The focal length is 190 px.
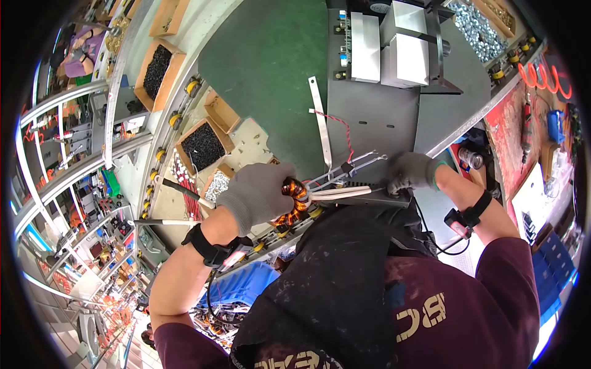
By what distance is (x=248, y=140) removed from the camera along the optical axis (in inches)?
22.40

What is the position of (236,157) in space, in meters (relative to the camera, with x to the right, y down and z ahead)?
(-0.214, -0.103, 0.599)

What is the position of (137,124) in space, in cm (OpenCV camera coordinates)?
(-63.1, -24.8, 49.5)

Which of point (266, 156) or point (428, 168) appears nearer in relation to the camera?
point (428, 168)

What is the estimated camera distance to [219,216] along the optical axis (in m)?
0.219

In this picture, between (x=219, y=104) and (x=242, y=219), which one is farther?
(x=219, y=104)

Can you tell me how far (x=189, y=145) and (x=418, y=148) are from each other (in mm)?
723

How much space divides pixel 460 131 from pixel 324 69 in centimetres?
36.0

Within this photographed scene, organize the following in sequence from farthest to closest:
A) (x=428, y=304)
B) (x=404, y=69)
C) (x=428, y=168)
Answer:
(x=428, y=168) > (x=404, y=69) > (x=428, y=304)

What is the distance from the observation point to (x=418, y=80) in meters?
0.190

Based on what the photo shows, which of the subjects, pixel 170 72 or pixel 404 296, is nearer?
pixel 404 296

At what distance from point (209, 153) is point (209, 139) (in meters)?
0.055

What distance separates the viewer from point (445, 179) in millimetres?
259

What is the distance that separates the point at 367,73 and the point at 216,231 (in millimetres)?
331

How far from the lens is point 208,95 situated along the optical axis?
49.4cm

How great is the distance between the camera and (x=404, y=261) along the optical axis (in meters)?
0.182

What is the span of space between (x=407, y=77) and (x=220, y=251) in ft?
1.116

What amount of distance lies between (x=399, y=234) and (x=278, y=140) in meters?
0.339

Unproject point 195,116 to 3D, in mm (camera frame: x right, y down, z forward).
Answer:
(-371, -255, 561)

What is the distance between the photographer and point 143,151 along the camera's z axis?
0.613m

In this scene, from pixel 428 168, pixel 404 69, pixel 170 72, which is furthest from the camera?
pixel 170 72

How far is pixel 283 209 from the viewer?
10.35 inches

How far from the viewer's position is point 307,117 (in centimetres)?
40.6
